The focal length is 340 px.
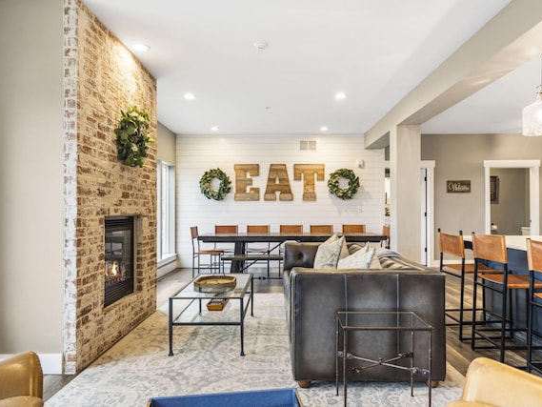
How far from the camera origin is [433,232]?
688 cm

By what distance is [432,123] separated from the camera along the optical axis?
6195 mm

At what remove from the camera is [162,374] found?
2515 mm

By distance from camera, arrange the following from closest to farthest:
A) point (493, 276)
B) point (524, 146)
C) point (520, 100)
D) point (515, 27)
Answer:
point (515, 27)
point (493, 276)
point (520, 100)
point (524, 146)

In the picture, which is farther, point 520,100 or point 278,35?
point 520,100

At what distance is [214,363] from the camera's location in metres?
2.67

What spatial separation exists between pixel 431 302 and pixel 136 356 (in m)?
2.32

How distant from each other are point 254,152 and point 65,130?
184 inches

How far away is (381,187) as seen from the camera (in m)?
7.00

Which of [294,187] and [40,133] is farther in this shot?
[294,187]

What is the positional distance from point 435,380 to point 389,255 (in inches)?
38.0

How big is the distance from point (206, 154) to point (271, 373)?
5.26 metres

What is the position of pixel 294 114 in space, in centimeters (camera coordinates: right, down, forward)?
(40, -147, 567)

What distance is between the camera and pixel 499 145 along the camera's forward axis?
22.6 feet

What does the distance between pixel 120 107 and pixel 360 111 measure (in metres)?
3.62

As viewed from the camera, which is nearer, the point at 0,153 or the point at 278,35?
the point at 0,153

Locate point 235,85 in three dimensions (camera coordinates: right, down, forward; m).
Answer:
(-0.44, -1.50, 4.35)

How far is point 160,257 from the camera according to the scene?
21.3 feet

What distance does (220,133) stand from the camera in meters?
7.03

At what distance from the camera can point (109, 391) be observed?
2284mm

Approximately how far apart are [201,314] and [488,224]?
20.5 feet

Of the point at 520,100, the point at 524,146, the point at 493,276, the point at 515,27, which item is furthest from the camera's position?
the point at 524,146

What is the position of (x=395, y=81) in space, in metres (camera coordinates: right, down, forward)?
(1.52, -1.48, 4.12)
